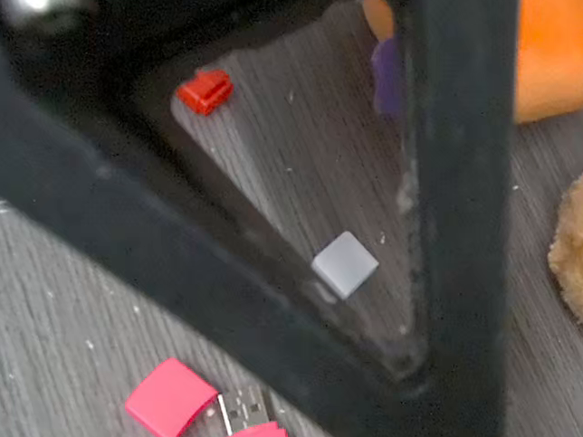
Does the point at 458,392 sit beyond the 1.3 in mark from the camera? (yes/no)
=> Yes
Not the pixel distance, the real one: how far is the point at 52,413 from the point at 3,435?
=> 0.5 in
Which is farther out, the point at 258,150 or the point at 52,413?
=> The point at 258,150
